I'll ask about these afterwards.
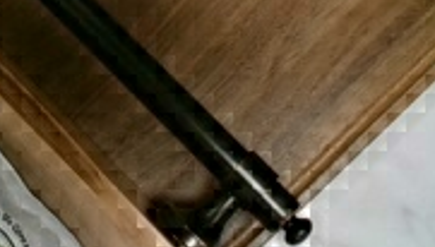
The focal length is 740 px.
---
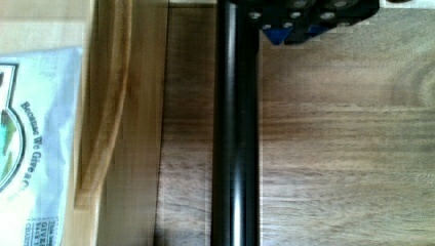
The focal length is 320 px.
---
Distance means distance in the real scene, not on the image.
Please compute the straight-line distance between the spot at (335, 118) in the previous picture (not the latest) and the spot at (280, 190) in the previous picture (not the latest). 8.9cm
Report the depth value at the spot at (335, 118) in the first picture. 44.7cm
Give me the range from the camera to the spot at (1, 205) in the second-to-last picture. 40.3cm
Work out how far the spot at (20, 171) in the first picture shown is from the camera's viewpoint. 41.7cm
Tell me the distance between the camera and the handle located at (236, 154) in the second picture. 14.1cm
